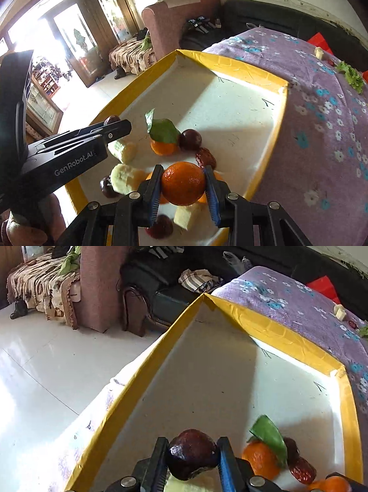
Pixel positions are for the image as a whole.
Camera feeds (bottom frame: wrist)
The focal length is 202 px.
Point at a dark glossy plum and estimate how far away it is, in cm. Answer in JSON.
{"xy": [191, 459], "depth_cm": 10.3}
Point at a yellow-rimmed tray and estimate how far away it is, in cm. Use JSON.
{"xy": [347, 406], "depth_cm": 19.6}
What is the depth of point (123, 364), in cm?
118.2
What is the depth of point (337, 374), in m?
0.23
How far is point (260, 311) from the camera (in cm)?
32.9
